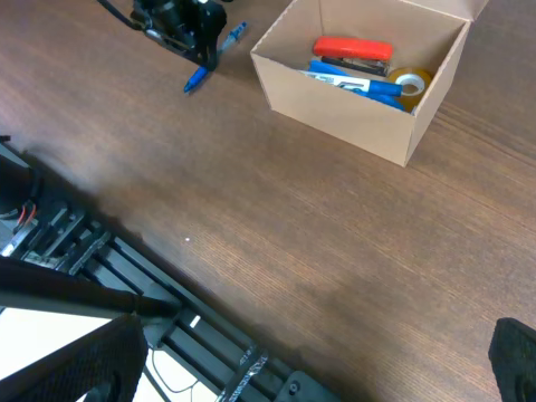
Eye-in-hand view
Input: Suppose the picture is rotated 270 degrees counterclockwise. Is the yellow tape roll at (410, 77) then in the top or bottom half?
Output: bottom
Input: A person stands in front of the camera, facing it. Which of their hands, left or right, is nearer to the yellow tape roll at (410, 77)?
Output: left
